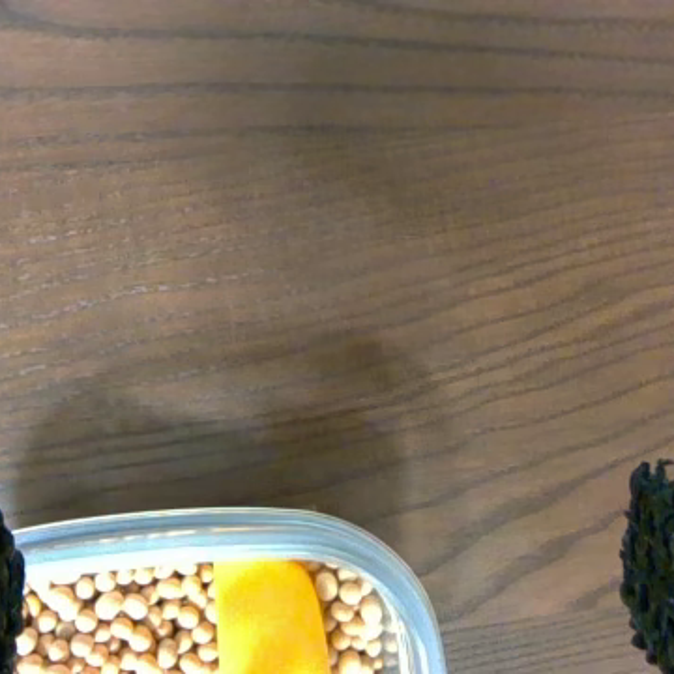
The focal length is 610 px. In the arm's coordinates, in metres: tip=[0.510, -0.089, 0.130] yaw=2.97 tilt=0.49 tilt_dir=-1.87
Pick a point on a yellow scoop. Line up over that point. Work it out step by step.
Yellow scoop: pixel (268, 609)
Spot straight below the gripper: (280, 445)
Gap right in the image ≈ -0.005 m
Gap up in the image ≈ -0.038 m
Image right, in the arm's axes = (cos(yaw), sin(yaw)) = (cos(2.97), sin(2.97)) = (-0.985, 0.171)
Image up, in the arm's axes = (-sin(yaw), cos(yaw)) = (-0.171, -0.985)
Move = gap right * image right + gap up * image up = -0.005 * (-0.985, 0.171) + (-0.038) * (-0.171, -0.985) = (0.011, 0.037) m
New position = tip + move = (0.510, -0.089) + (0.011, 0.037) = (0.521, -0.052) m
Distance to move = sqrt(0.011^2 + 0.037^2) = 0.039 m
Lined up to begin with (within 0.02 m)? 0.039 >= 0.02, so no
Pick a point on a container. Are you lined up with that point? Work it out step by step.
Container: pixel (206, 534)
Spot straight below the gripper: (280, 445)
Gap right in the image ≈ -0.022 m
Gap up in the image ≈ -0.015 m
Image right, in the arm's axes = (cos(yaw), sin(yaw)) = (cos(2.97), sin(2.97)) = (-0.985, 0.171)
Image up, in the arm's axes = (-sin(yaw), cos(yaw)) = (-0.171, -0.985)
Move = gap right * image right + gap up * image up = -0.022 * (-0.985, 0.171) + (-0.015) * (-0.171, -0.985) = (0.024, 0.011) m
New position = tip + move = (0.510, -0.089) + (0.024, 0.011) = (0.534, -0.078) m
Distance to move = sqrt(0.024^2 + 0.011^2) = 0.026 m
Lined up (within 0.02 m)? 0.026 >= 0.02, so no
